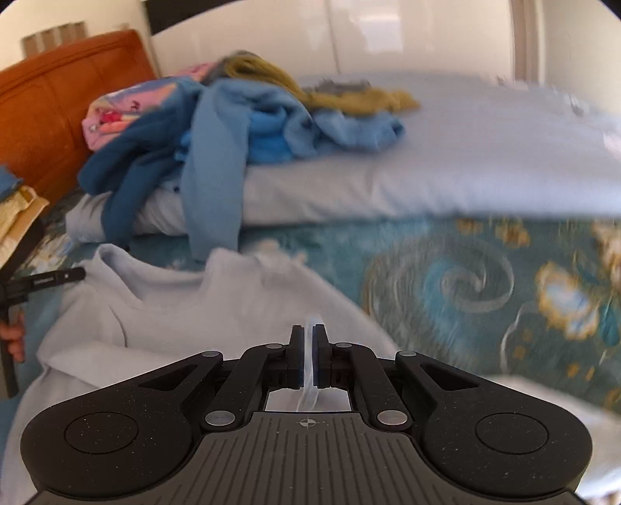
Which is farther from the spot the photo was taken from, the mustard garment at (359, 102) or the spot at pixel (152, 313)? mustard garment at (359, 102)
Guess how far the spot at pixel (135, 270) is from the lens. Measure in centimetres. 30
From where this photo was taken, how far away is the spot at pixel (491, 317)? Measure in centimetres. 20
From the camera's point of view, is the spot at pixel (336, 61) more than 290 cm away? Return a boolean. false
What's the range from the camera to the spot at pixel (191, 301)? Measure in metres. 0.27
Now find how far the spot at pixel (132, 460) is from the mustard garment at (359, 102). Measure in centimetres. 46
